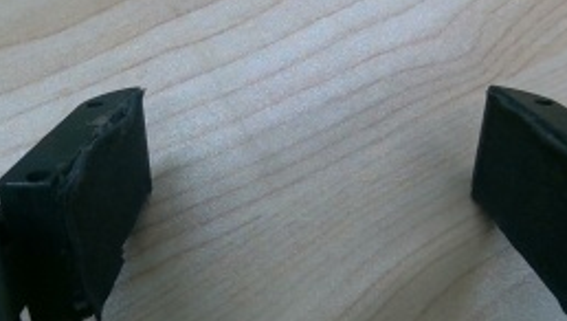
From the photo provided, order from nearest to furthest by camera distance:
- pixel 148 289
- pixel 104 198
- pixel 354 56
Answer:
pixel 104 198
pixel 148 289
pixel 354 56

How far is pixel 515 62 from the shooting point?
115mm

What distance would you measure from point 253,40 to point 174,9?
22 millimetres

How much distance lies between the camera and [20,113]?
0.107 m

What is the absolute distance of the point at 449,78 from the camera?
0.113 meters

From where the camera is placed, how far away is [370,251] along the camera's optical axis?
0.098 m

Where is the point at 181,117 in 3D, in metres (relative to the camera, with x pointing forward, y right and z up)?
(0.107, -0.023, 0.010)

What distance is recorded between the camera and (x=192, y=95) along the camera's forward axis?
0.360 feet

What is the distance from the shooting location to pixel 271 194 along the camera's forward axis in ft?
0.333

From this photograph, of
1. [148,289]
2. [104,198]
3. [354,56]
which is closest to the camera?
[104,198]

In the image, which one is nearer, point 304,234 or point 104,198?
point 104,198

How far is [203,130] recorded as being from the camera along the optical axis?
10.6 cm

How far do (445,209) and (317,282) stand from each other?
1.22 inches

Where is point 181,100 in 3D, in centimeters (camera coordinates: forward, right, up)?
(10.9, -2.4, 1.4)

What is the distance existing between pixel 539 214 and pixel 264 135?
0.056 m

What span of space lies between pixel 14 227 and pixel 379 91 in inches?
3.13

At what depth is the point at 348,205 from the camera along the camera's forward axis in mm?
101

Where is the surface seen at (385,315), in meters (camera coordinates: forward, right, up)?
(0.093, 0.020, -0.030)

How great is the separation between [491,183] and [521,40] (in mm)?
49

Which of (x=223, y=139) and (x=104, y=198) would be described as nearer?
(x=104, y=198)

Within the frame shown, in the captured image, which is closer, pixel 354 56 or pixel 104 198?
pixel 104 198

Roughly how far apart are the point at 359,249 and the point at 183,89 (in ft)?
0.175

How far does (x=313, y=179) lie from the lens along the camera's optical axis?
0.338 feet
